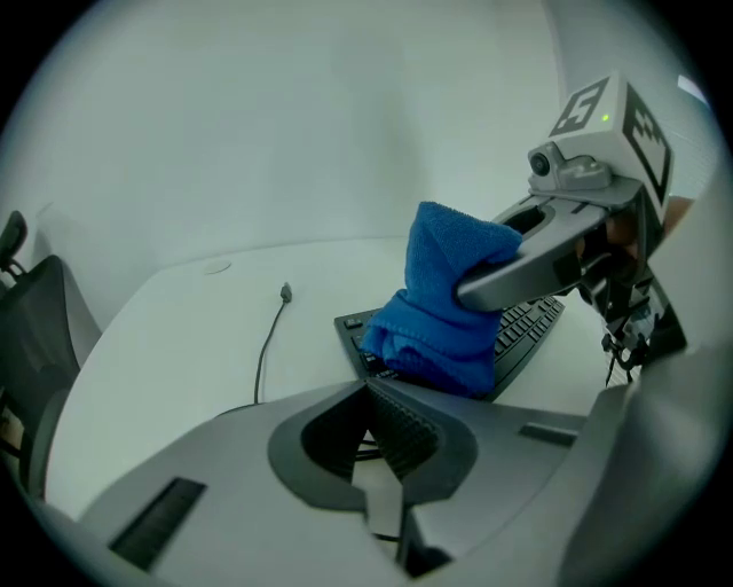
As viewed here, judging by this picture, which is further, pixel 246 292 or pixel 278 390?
pixel 246 292

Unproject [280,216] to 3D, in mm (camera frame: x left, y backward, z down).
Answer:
(207, -361, -182)

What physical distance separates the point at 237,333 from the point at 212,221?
315 millimetres

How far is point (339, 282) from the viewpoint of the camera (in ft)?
0.886

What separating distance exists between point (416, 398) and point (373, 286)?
0.203 meters

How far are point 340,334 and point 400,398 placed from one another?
8.2cm

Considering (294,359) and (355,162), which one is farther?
(355,162)

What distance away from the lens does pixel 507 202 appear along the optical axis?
576mm

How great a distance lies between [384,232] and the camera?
1.642ft

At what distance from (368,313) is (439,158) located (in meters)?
0.579

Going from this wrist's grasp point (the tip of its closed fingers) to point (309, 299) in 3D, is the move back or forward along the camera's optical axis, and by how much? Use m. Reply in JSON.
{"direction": "forward", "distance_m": 0.117}

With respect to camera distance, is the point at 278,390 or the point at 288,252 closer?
the point at 278,390

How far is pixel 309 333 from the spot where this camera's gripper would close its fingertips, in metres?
0.099

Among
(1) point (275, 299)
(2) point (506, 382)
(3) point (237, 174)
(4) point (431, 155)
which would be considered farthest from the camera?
(4) point (431, 155)

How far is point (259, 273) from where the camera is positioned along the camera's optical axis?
0.281 metres

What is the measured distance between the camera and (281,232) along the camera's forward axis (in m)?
0.380

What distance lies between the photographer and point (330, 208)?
1.325 ft

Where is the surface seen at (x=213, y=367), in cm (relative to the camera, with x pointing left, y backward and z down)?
(14.7, -12.5, 7.1)

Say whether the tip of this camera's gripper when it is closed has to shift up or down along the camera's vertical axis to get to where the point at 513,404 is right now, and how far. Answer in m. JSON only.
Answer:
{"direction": "down", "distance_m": 0.045}

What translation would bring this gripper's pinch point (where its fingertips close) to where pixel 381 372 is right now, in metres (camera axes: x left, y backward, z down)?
(-0.002, -0.009, 0.004)

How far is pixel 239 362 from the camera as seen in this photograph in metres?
0.135

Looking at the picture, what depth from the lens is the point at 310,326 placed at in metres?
0.187

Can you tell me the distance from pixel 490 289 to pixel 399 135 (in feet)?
1.699

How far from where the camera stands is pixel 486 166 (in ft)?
1.776

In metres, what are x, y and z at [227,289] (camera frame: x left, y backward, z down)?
(0.226, -0.233, -0.006)

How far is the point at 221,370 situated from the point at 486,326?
217 millimetres

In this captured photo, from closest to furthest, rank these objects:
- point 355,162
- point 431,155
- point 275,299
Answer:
point 275,299 → point 355,162 → point 431,155
